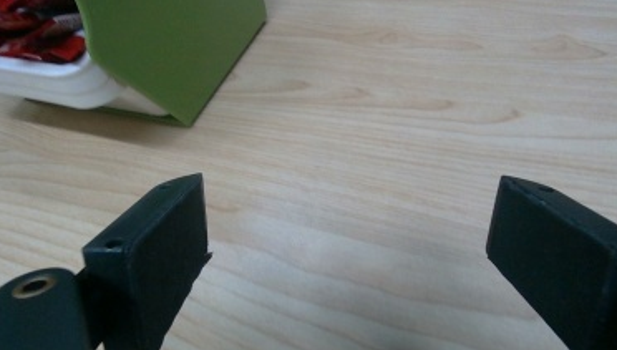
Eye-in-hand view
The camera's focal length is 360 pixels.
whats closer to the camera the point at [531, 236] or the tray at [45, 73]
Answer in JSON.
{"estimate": "point at [531, 236]"}
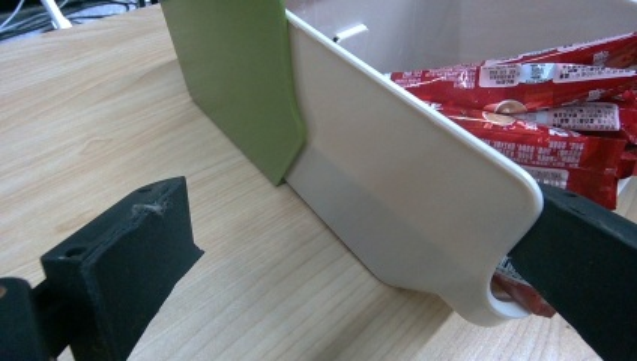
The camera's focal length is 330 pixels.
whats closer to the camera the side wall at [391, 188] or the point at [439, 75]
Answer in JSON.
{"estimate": "side wall at [391, 188]"}
